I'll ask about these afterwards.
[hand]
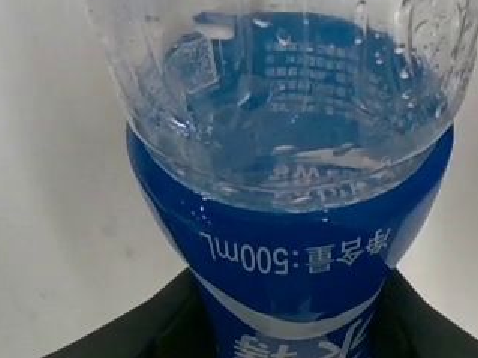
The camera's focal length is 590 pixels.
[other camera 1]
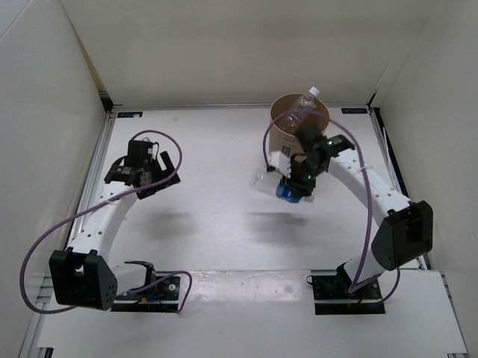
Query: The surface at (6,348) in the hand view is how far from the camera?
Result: The z-distance from the camera to the surface at (6,348) in the hand view is 345 mm.
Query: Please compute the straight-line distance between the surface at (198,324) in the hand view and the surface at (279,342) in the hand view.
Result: In the real scene, the surface at (198,324) in the hand view and the surface at (279,342) in the hand view are separated by 16 mm, point to point.
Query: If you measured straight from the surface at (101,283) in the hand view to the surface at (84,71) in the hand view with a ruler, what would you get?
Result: The direct distance between the surface at (101,283) in the hand view and the surface at (84,71) in the hand view works out to 113 mm.
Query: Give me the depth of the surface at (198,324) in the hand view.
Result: From where the picture was taken, the surface at (198,324) in the hand view is about 108 mm away.
